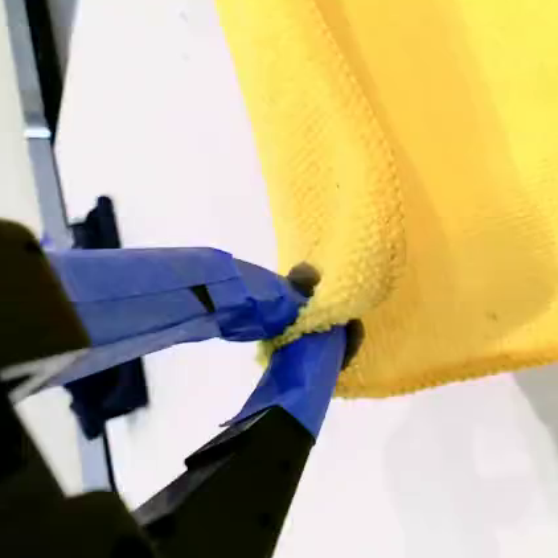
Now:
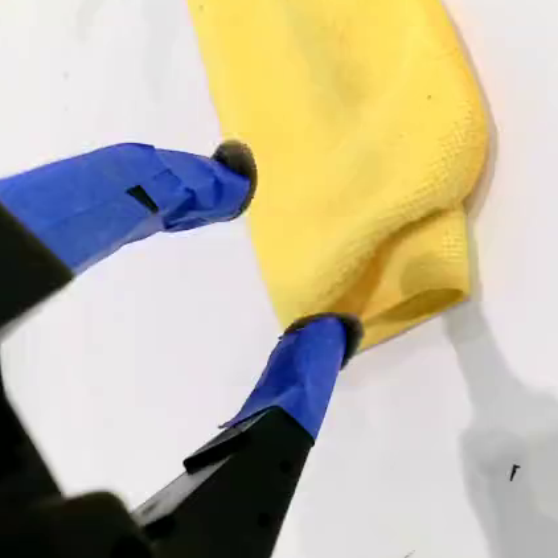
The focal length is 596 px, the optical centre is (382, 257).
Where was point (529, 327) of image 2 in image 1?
out of view
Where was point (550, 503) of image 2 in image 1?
out of view
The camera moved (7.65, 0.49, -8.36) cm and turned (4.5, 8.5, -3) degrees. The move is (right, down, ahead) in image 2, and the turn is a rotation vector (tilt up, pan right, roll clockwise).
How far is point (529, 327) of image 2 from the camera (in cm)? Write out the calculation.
In image 1: out of view, so can't triangulate
Estimated depth ≈ 18.7 cm
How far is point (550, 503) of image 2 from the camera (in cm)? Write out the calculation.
In image 1: out of view, so can't triangulate
Estimated depth ≈ 18.2 cm
